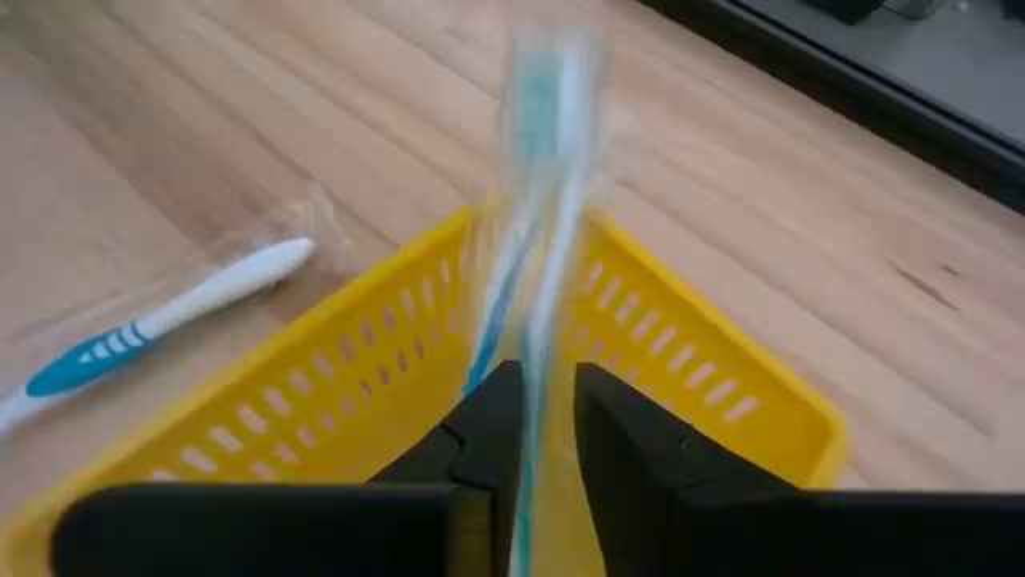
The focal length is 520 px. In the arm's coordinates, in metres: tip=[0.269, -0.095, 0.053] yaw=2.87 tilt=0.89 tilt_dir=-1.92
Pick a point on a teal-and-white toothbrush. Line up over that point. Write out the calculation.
Teal-and-white toothbrush: at (108, 350)
Going straight down, the gripper lands at: (520, 455)
Offset right in the picture ≈ -0.131 m
Offset up in the picture ≈ 0.026 m
Picture right, in the arm's axes = (cos(yaw), sin(yaw)) = (cos(2.87), sin(2.87)) = (-0.963, 0.268)
Picture up, in the arm's axes = (-sin(yaw), cos(yaw)) = (-0.268, -0.963)
Move = offset right · picture right + offset up · picture up = -0.131 · (-0.963, 0.268) + 0.026 · (-0.268, -0.963) = (0.119, -0.060) m
Target = tip + move = (0.269, -0.095) + (0.119, -0.060) = (0.388, -0.155) m
Length of the move = √(0.119² + (-0.060)²) = 0.133 m
Lined up to begin with (within 0.02 m)? 0.133 ≥ 0.02, so no
